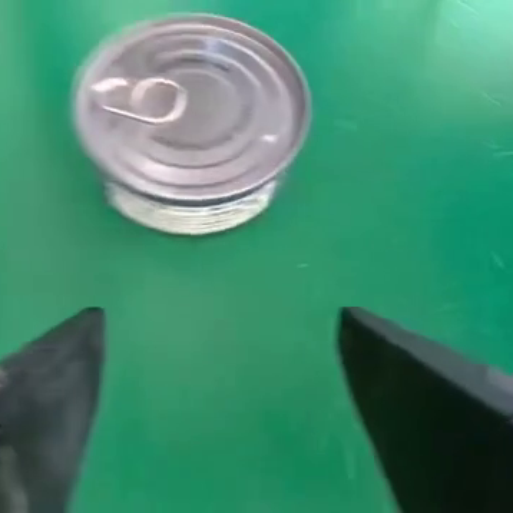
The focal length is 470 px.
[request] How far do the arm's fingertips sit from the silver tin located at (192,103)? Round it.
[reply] 4 in
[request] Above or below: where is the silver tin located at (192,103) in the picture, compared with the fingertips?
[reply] above
